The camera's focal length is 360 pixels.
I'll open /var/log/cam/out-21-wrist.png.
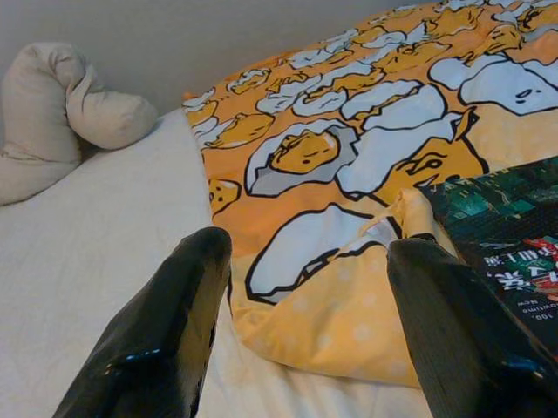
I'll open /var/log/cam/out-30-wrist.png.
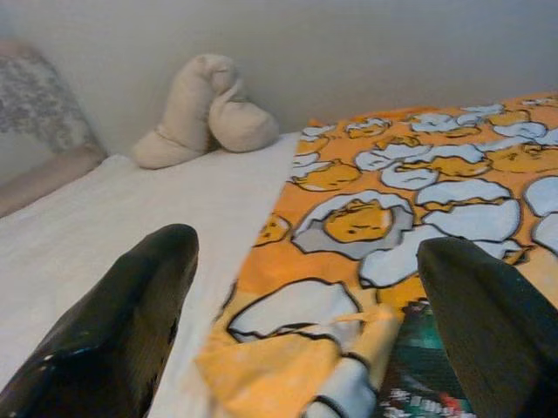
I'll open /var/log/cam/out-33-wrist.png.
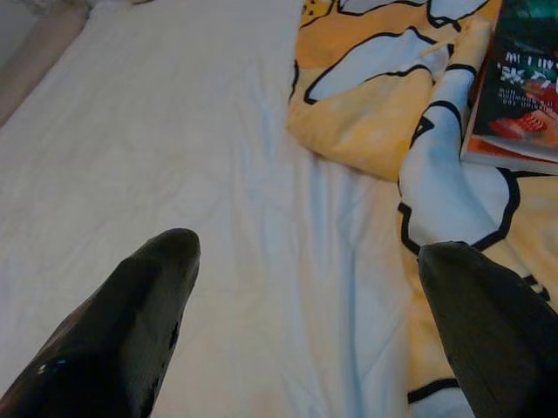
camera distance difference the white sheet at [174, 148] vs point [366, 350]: 23 cm.
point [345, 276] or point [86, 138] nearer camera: Point [345, 276].
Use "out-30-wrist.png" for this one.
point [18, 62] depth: 113 cm.
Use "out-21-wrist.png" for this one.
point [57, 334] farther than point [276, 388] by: 15 cm.
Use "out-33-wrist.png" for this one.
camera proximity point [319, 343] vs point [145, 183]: Point [319, 343].
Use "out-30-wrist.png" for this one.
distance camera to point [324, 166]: 79 cm.
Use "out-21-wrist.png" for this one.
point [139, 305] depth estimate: 7 cm.
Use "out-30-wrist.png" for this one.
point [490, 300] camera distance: 7 cm.
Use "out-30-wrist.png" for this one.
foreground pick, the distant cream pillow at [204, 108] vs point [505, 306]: Point [505, 306].
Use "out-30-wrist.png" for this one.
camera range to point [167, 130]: 109 cm.
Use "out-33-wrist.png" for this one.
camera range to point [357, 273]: 25 cm.
